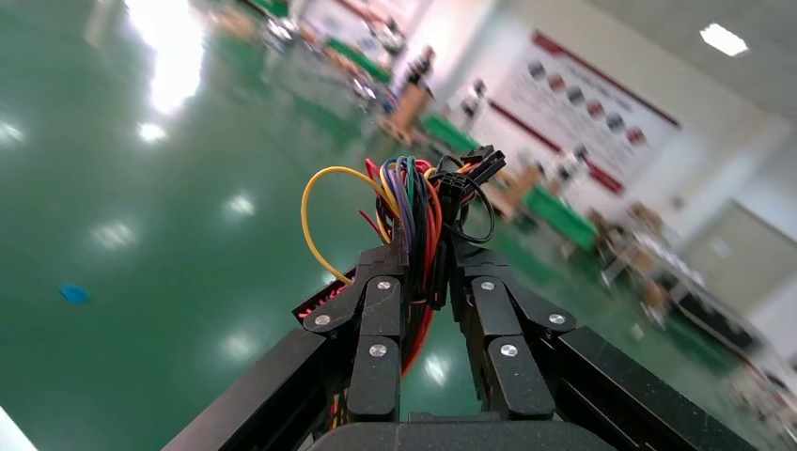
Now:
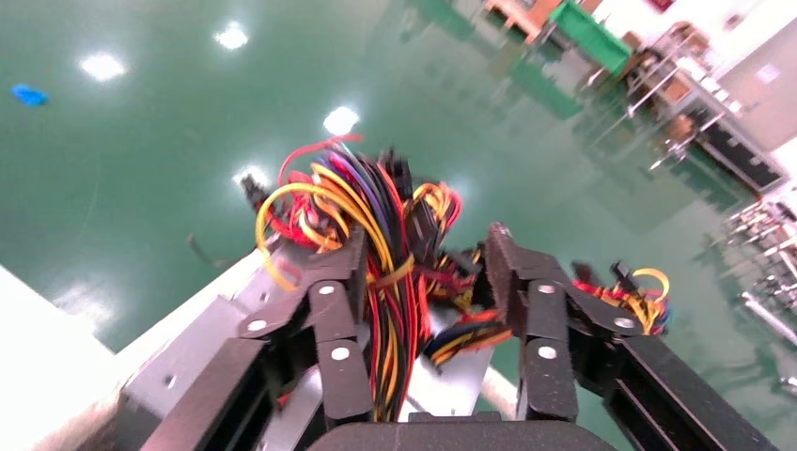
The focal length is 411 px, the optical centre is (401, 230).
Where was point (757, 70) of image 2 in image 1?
[713, 246]
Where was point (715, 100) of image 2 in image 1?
[680, 271]
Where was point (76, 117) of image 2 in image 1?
[109, 310]
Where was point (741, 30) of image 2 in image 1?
[688, 212]
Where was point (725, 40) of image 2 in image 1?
[677, 221]
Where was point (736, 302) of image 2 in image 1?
out of view
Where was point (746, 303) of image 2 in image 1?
out of view
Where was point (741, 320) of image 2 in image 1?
out of view
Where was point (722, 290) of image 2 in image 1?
out of view
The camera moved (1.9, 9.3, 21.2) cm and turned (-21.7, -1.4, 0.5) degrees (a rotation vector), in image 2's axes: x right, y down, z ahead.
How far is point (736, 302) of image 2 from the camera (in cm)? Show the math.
In image 1: out of view, so can't triangulate
Depth ~ 354.9 cm
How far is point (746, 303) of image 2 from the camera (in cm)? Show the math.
In image 1: out of view, so can't triangulate
Depth ~ 358.2 cm
